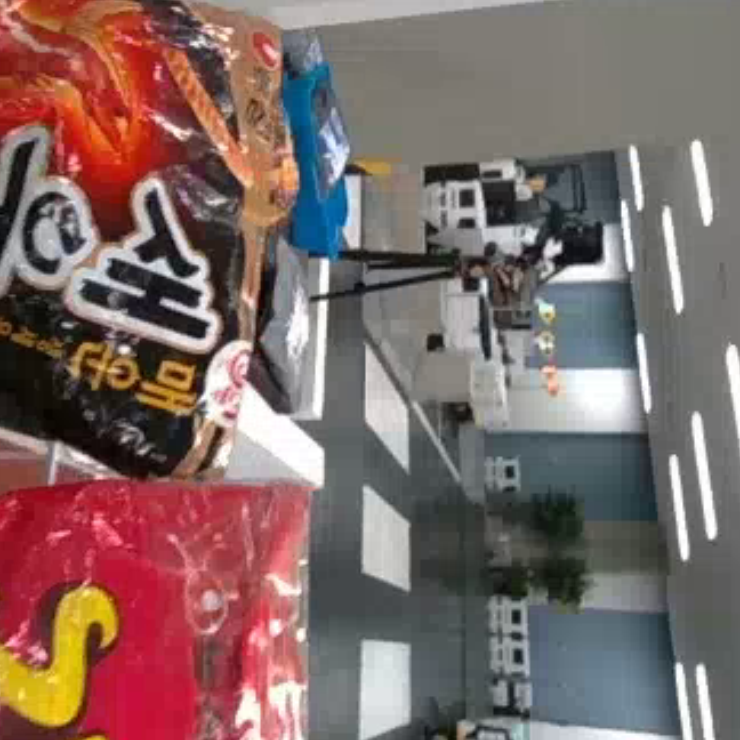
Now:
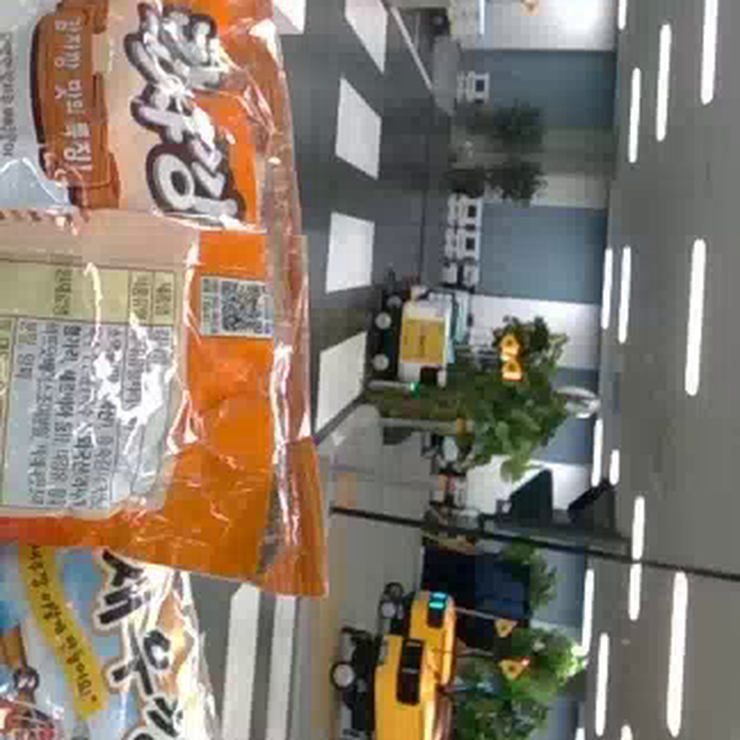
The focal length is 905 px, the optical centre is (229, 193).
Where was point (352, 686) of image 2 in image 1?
out of view
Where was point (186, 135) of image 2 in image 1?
out of view
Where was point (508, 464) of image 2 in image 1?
out of view
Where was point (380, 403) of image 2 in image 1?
out of view
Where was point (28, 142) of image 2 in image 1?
out of view
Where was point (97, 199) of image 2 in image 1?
out of view
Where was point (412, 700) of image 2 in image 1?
out of view
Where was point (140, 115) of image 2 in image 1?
out of view
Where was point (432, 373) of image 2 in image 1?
out of view
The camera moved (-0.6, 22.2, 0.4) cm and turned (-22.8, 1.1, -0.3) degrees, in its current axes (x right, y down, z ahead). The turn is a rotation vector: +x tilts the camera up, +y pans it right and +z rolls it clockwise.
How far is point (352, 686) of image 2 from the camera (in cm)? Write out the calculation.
In image 1: out of view, so can't triangulate
Estimated depth ~ 595.2 cm
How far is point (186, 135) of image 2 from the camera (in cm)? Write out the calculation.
In image 1: out of view, so can't triangulate
Estimated depth ~ 21.4 cm
